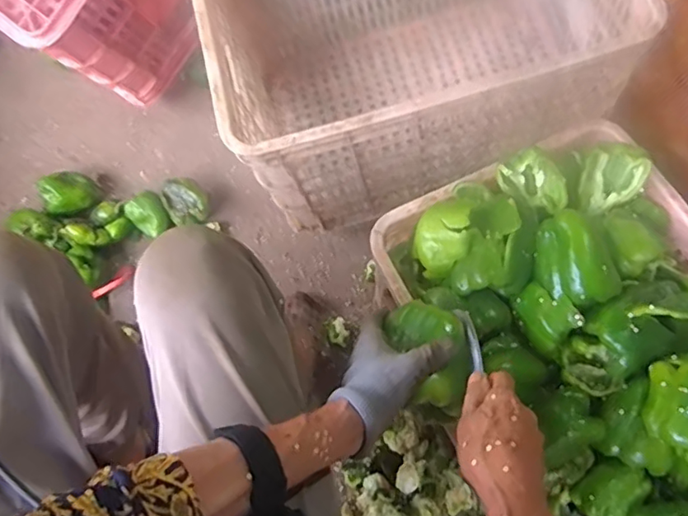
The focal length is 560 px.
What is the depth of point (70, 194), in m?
0.916
